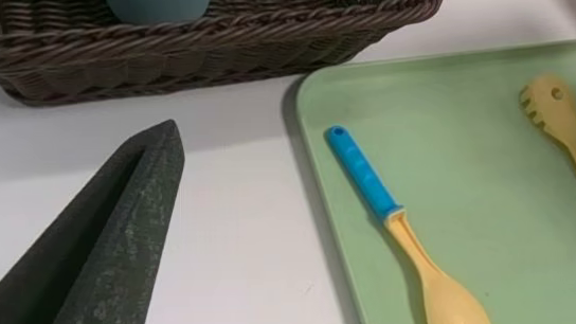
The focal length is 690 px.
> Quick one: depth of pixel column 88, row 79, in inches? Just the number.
16.7
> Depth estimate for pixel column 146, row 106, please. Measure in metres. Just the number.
0.466
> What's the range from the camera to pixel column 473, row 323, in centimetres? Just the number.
40.3
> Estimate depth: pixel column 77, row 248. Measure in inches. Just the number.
3.7
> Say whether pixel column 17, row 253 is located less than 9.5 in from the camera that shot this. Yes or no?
No
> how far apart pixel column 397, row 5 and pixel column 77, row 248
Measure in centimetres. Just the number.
34.0
